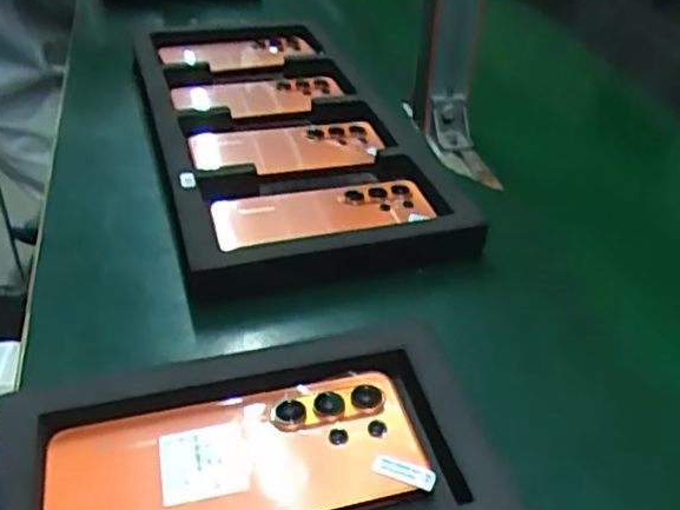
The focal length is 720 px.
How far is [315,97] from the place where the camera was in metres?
0.728

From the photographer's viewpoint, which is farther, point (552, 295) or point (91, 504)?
point (552, 295)

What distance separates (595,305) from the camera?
1.257 m

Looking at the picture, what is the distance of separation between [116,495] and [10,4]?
903 mm

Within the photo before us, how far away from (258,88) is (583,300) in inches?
30.96

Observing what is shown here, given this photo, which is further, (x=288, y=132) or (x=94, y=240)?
(x=288, y=132)

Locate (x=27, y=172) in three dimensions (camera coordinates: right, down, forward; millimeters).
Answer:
(-479, -126, 1166)

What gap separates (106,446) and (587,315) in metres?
1.095

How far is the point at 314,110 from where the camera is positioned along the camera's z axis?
70.6 centimetres

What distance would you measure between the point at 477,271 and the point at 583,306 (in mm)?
810

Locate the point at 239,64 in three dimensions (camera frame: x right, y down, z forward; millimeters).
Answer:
(-109, -210, 819)

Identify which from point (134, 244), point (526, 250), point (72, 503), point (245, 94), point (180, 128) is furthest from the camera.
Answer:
point (526, 250)

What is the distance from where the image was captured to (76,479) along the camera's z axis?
1.098ft

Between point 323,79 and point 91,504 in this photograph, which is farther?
point 323,79

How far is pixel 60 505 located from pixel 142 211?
0.308 metres

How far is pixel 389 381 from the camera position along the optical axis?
0.383 m

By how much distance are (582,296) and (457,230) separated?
81.8cm

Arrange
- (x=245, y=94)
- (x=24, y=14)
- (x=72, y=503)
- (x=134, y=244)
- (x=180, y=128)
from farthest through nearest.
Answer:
(x=24, y=14) > (x=245, y=94) > (x=180, y=128) > (x=134, y=244) > (x=72, y=503)

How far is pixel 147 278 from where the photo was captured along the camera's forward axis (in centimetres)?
52.4

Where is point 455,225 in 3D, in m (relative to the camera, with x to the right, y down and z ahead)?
(0.087, -0.022, 0.541)

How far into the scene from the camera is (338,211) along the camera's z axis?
0.580 m

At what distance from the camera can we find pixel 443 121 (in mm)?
723

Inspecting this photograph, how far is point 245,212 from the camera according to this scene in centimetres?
57.6
